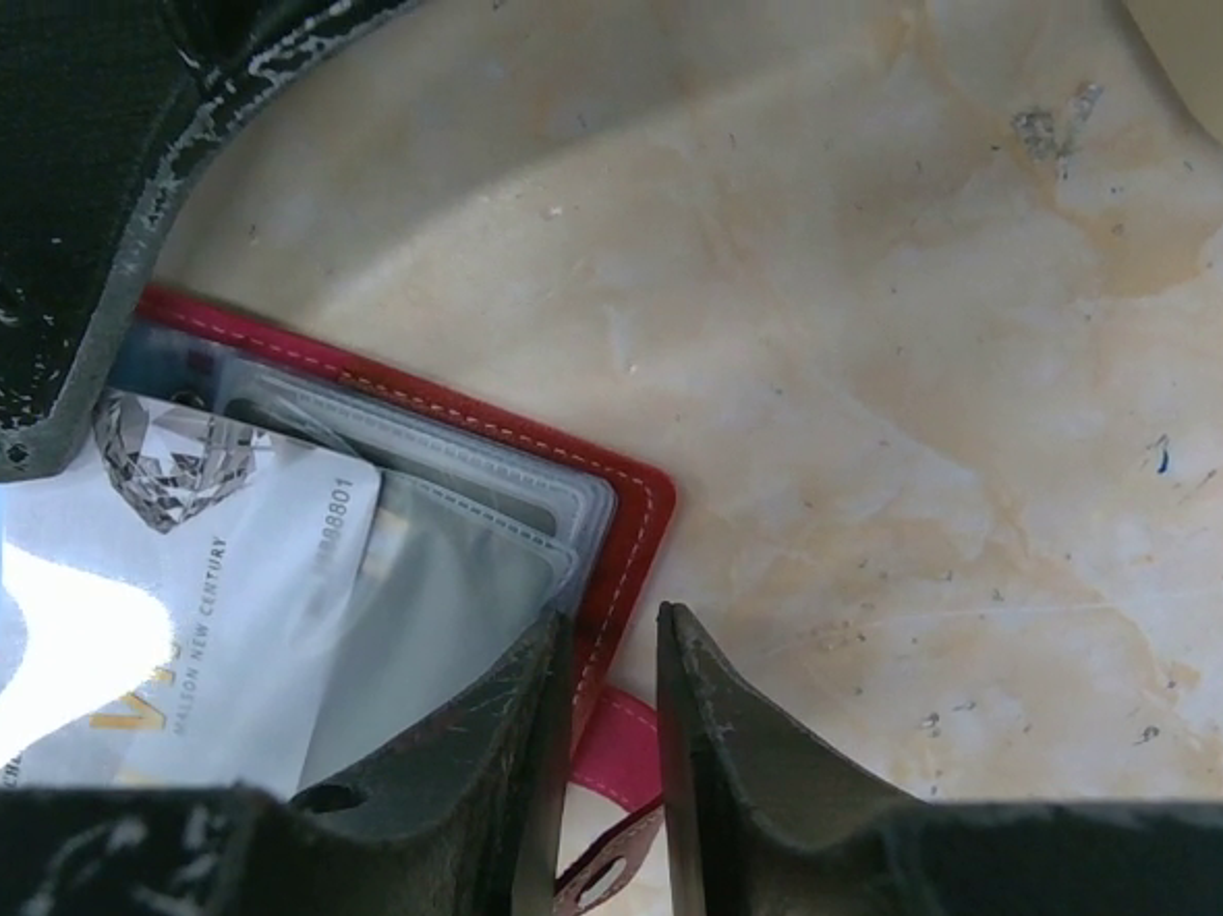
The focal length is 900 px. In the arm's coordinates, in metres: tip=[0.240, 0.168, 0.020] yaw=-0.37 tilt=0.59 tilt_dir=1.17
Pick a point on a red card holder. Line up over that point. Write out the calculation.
Red card holder: pixel (614, 747)
Where the gripper would land: (612, 610)
Gap right in the image ≈ 0.001 m
Gap up in the image ≈ -0.027 m
Image right, in the arm's axes = (cos(yaw), sin(yaw)) = (cos(-0.37), sin(-0.37)) = (0.932, -0.362)
Image up, in the arm's axes = (-sin(yaw), cos(yaw)) = (0.362, 0.932)
Move = gap right × image right + gap up × image up = 0.001 × (0.932, -0.362) + (-0.027) × (0.362, 0.932) = (-0.009, -0.026) m
Target = tip + move = (0.240, 0.168) + (-0.009, -0.026) = (0.231, 0.142) m
Distance to move = √((-0.009)² + (-0.026)²) = 0.028 m
Already lined up (within 0.02 m)? 0.028 ≥ 0.02, so no
